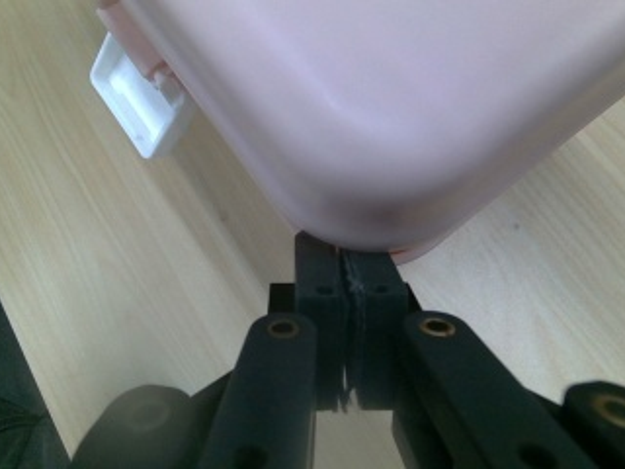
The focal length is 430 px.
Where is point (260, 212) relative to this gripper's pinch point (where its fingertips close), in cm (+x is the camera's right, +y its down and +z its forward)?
(-3.5, -2.0, 13.7)

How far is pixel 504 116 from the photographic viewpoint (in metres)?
0.083

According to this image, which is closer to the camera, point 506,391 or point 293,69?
point 506,391

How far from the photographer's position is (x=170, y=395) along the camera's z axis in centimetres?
6.0

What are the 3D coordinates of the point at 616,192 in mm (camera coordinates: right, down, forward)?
(156, -22, 224)

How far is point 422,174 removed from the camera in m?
0.081

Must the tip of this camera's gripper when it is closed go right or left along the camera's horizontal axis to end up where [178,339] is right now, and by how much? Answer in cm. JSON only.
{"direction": "left", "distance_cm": 8.2}

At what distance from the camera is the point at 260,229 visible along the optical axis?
0.247m

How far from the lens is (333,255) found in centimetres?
9.7

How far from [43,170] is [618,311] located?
0.346 meters

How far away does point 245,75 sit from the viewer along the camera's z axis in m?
0.087

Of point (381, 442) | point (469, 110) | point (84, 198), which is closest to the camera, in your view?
point (469, 110)

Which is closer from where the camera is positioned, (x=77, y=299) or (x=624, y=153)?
(x=624, y=153)

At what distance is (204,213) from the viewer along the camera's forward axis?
0.834 ft

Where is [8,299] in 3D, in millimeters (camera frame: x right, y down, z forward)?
(-196, 42, 265)

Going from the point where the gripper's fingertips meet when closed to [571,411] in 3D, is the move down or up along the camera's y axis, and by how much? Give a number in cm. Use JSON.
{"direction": "down", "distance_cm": 1.8}

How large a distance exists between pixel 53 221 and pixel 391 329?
0.263 meters

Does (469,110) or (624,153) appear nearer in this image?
(469,110)

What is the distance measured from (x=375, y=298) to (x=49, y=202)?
0.875 feet

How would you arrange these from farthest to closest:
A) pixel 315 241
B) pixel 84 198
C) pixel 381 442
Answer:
pixel 84 198, pixel 381 442, pixel 315 241

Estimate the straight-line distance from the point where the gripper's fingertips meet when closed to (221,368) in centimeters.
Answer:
15.3

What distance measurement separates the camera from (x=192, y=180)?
259mm

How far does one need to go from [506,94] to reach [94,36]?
0.984 feet

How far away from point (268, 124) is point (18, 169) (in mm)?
272

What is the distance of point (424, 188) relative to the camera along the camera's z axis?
0.270ft

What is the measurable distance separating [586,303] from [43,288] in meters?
0.312

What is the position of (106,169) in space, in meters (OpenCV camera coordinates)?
(-0.133, -0.042, 0.269)
